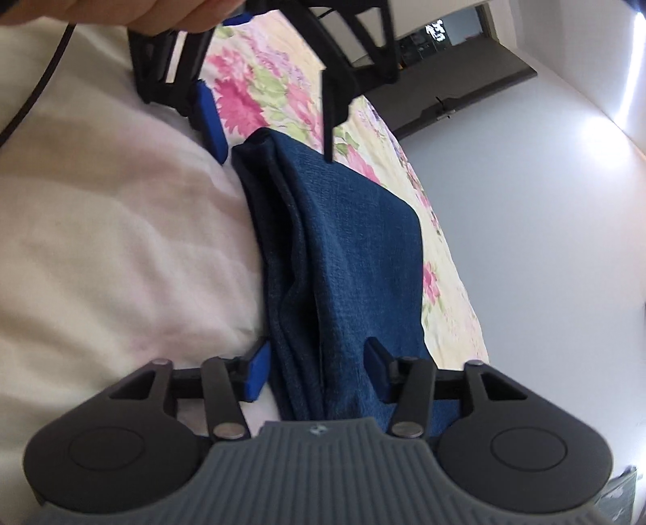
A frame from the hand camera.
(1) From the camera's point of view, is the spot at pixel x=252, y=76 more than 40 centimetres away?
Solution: no
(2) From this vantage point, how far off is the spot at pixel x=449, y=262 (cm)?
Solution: 87.9
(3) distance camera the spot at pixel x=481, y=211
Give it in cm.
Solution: 196.2
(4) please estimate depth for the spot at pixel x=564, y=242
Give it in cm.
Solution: 159.6
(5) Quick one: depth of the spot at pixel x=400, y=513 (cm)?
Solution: 3.4
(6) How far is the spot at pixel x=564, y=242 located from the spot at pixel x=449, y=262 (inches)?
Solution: 59.2
